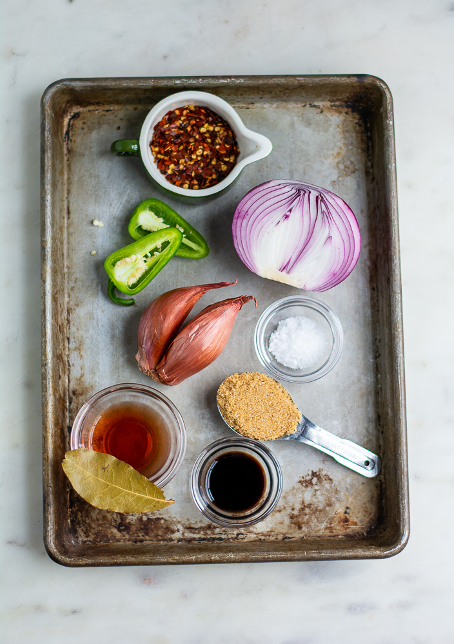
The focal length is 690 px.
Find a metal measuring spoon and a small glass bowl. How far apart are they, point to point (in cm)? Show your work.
Metal measuring spoon: pixel (332, 447), depth: about 45.7 cm
Small glass bowl: pixel (154, 412), depth: about 45.7 cm
Difference in the image plane: about 12.1 cm
Depth difference = 45.7 - 45.7 = 0.0 cm
Straight-line distance = sqrt(difference in the image plane^2 + depth difference^2) = sqrt(12.1^2 + 0.0^2) = 12.1 cm
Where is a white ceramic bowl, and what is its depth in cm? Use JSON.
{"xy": [227, 112], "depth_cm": 44.4}
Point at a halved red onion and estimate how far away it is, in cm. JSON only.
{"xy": [296, 234], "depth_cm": 44.1}
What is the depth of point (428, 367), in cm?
48.4
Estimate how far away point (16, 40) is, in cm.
48.7
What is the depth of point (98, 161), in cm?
46.9
